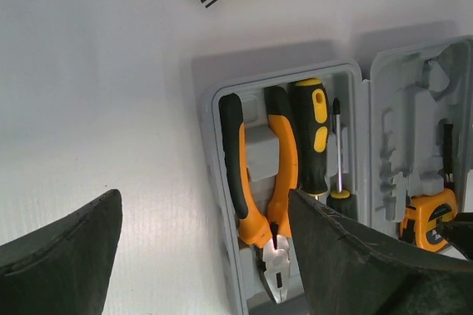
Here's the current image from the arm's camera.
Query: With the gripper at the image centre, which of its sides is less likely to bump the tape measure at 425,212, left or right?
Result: left
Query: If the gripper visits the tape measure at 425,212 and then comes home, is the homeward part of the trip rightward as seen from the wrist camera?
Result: no
